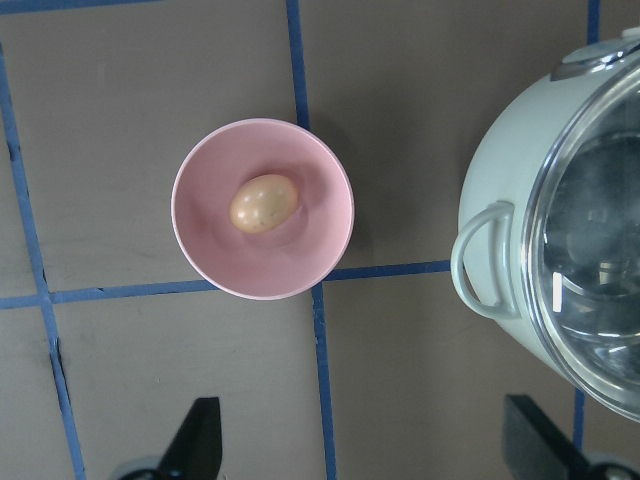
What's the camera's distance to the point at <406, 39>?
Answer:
374mm
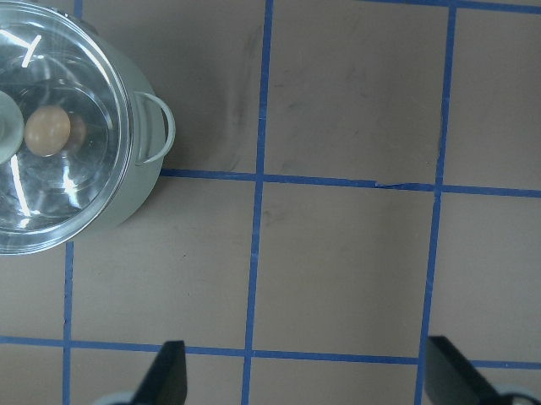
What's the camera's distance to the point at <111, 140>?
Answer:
459mm
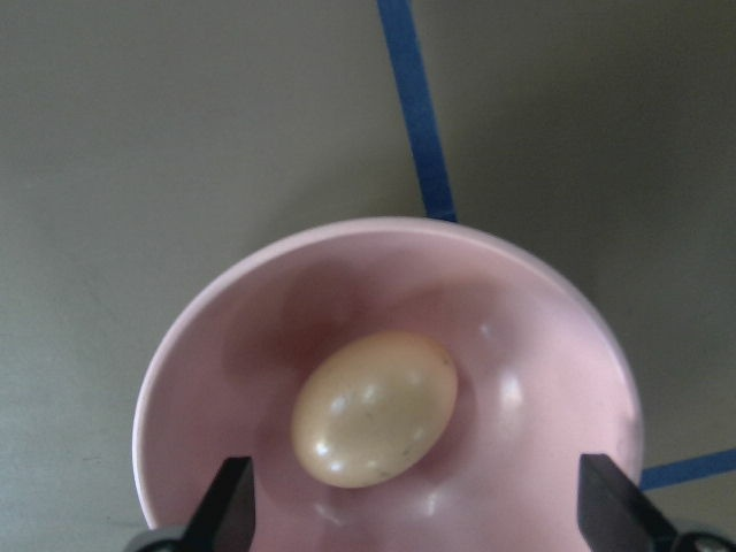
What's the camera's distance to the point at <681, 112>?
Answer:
175mm
